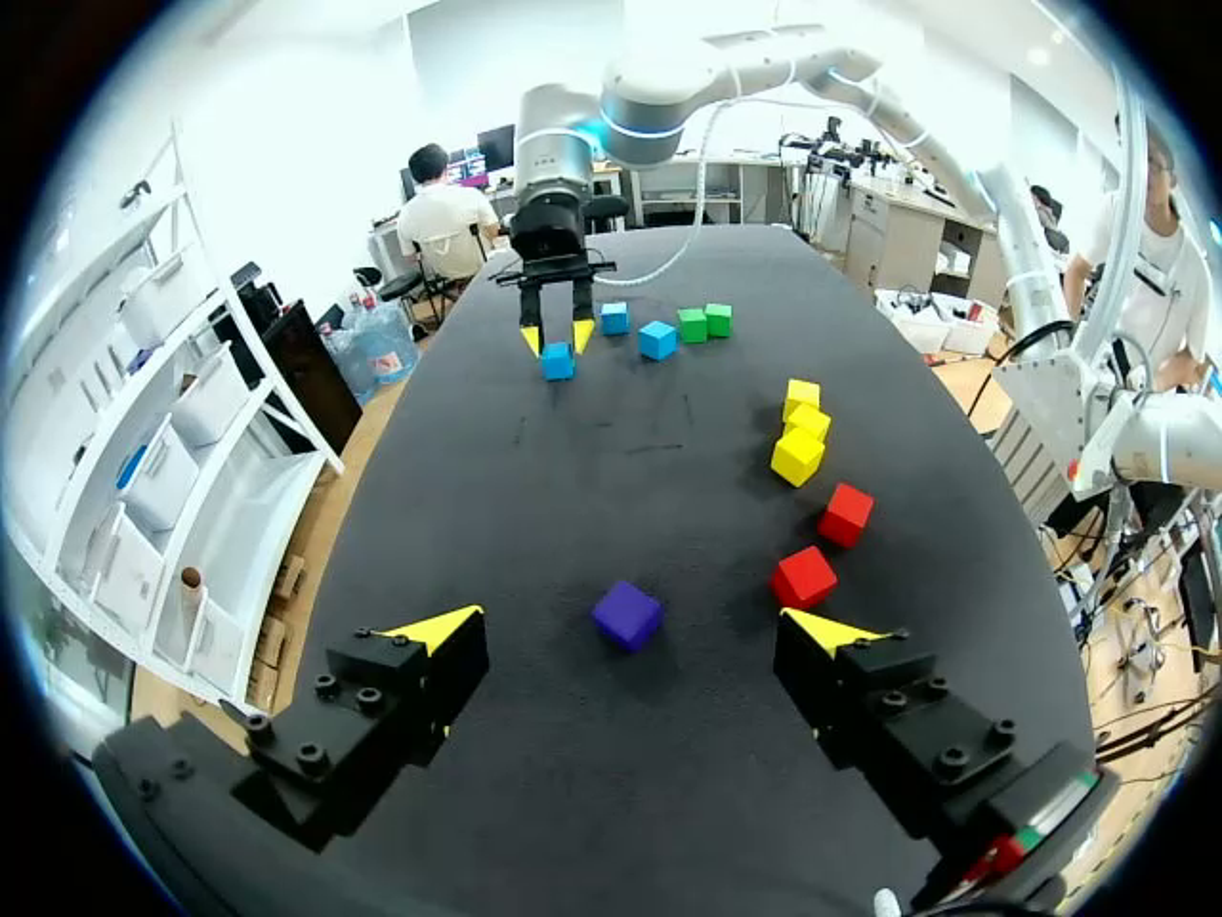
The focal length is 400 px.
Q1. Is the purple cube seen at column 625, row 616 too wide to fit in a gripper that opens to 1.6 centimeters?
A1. Yes

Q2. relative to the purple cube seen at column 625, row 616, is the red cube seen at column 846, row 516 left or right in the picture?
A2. right

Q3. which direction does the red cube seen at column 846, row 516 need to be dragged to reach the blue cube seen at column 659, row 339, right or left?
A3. left

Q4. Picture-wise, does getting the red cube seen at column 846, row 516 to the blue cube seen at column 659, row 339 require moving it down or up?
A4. up

